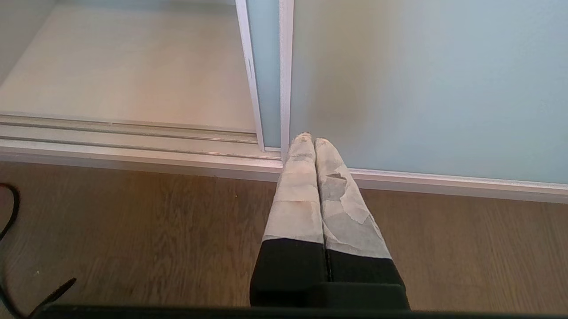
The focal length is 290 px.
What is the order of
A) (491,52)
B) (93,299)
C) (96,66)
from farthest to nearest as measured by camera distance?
(96,66) > (93,299) > (491,52)

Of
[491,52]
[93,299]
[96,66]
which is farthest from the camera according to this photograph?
[96,66]

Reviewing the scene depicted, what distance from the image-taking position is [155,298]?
63.7 cm

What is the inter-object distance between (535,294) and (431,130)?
0.521 metres

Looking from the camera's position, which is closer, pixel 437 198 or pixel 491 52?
pixel 491 52

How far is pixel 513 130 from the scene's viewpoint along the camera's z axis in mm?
521

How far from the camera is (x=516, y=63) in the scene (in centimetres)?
38.1

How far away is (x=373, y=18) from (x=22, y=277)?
2.899 feet

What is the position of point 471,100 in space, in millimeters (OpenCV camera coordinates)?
(294, -94, 451)

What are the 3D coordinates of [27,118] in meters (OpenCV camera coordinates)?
(-0.688, -0.109, 0.755)

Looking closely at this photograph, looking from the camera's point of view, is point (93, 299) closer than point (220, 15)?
Yes

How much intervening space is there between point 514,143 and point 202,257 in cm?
71.0

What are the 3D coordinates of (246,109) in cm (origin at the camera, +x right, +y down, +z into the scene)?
(-10.5, -13.5, 77.7)

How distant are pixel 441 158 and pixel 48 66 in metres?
1.091

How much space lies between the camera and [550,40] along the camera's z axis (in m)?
0.346

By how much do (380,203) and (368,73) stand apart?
0.436m

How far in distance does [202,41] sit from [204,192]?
472 mm

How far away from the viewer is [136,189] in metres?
0.749

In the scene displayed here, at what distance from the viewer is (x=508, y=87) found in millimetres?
424

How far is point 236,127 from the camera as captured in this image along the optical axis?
75.6cm

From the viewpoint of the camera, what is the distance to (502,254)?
2.335ft

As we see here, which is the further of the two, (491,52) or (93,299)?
(93,299)

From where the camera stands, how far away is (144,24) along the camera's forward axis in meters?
0.912
